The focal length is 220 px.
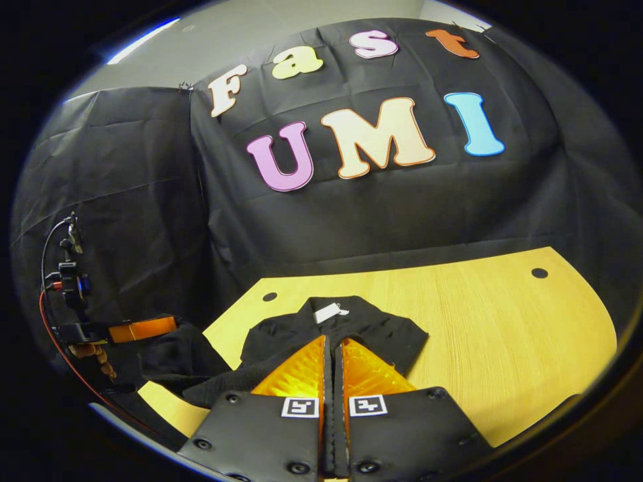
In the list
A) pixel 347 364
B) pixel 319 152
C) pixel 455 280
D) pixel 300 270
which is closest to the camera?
pixel 347 364

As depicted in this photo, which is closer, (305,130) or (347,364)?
(347,364)

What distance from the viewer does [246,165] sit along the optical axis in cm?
87.0

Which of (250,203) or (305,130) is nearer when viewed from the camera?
(305,130)

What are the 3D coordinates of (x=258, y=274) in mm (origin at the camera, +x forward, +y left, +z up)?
(1056, 315, -185)

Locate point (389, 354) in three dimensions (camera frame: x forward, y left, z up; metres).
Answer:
(0.314, -0.116, -0.214)

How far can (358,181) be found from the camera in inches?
29.89

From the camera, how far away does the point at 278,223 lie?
36.56 inches

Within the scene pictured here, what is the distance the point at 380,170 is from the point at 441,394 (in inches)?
30.13

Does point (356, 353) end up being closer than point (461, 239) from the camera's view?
Yes

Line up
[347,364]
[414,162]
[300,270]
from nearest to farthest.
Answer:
[347,364] → [414,162] → [300,270]

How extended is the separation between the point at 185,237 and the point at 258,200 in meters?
0.368

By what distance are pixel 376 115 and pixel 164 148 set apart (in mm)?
881

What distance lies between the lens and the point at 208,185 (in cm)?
92.8

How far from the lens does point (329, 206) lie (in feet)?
2.725

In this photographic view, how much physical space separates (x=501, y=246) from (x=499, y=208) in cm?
17.7

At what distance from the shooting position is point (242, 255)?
3.342ft

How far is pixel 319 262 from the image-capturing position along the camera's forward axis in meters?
0.935

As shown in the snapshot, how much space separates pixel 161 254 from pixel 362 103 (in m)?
0.976

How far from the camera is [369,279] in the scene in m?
0.635

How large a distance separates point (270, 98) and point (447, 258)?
102.6 cm

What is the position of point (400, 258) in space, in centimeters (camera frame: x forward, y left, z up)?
(81.9, -31.0, -7.3)

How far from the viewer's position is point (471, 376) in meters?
0.214
